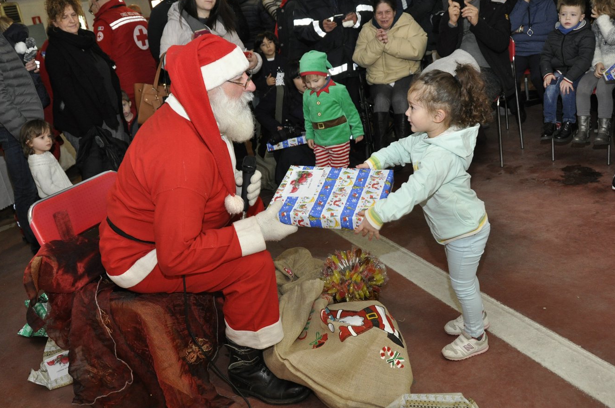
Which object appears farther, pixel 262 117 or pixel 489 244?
pixel 262 117

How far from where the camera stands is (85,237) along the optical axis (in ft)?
8.82

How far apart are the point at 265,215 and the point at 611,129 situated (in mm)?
4000

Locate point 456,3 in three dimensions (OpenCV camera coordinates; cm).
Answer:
(126, -170, 434)

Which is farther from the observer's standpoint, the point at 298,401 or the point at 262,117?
the point at 262,117

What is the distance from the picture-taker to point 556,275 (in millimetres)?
2960

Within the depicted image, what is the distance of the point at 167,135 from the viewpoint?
2.16 metres

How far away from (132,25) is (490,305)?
13.8 feet

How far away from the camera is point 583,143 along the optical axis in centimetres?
455

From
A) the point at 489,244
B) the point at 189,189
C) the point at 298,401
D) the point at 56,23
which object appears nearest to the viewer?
the point at 189,189

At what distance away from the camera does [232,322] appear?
2371 millimetres

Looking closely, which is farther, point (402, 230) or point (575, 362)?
point (402, 230)

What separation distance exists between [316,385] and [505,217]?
7.04ft

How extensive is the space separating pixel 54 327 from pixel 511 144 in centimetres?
445

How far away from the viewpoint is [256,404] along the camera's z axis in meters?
2.47

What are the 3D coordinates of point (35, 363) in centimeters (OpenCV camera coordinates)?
(-161, 95, 310)

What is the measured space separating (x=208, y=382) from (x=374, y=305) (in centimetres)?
89

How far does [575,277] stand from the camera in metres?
2.91

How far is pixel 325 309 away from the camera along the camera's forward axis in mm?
2652

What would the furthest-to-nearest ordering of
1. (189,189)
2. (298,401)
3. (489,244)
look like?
(489,244)
(298,401)
(189,189)

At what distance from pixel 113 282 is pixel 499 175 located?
132 inches

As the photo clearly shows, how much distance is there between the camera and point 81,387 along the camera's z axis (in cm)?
239

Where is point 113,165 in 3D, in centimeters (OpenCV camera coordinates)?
(-158, -32, 423)
